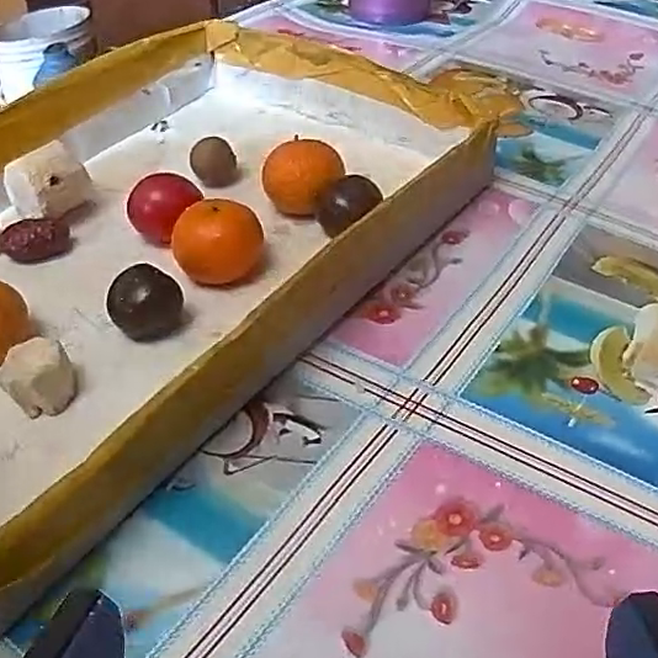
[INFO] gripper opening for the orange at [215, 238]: 35 mm
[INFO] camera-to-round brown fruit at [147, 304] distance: 255 mm
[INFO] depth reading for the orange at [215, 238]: 273 mm
